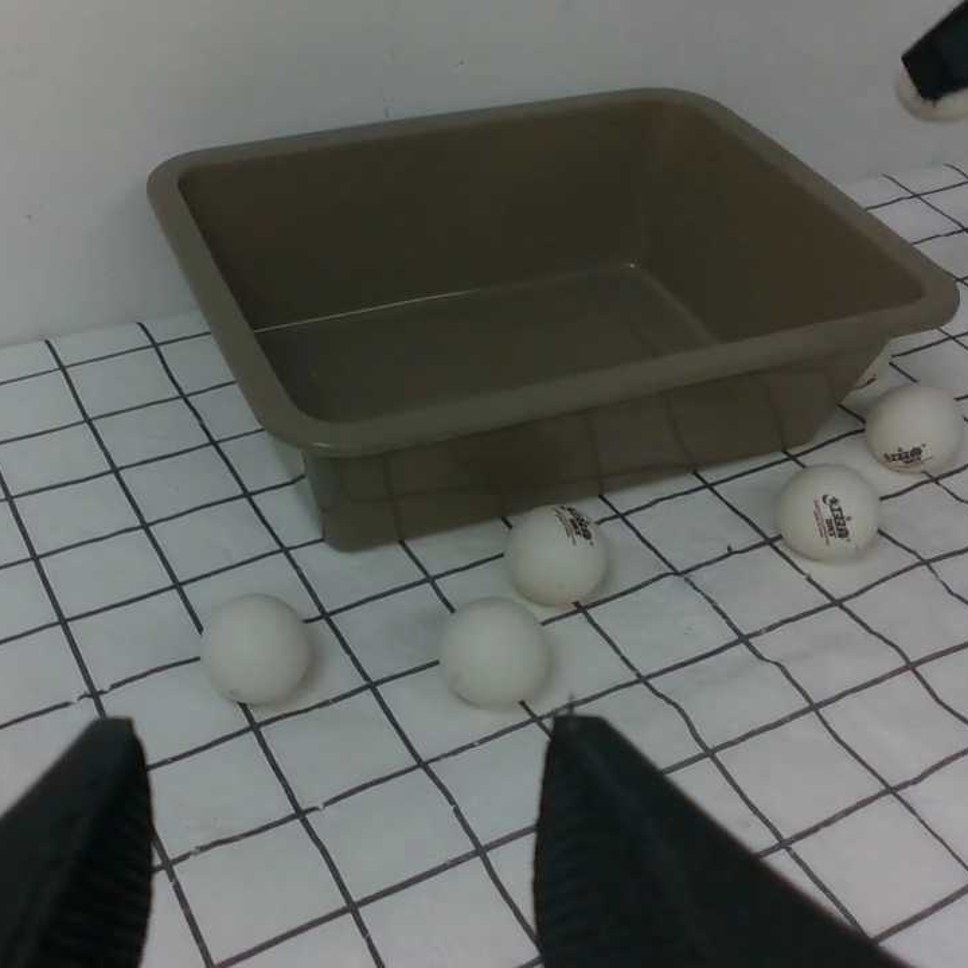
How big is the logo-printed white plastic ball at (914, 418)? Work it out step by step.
Actual size ≈ 3.9 cm
Opposite edges: (914, 385), (914, 472)
Size in pixels = 472 - 385 = 87 px
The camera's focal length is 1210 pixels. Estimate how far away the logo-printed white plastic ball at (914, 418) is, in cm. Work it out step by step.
Distance = focal length · actual size / size in pixels = 1210 · 3.9 / 87 = 54.2 cm
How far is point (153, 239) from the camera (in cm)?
60.8
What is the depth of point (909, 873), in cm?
40.8
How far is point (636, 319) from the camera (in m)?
0.648
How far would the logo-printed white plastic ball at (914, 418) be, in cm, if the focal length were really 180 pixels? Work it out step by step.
Distance = focal length · actual size / size in pixels = 180 · 3.9 / 87 = 8.1 cm
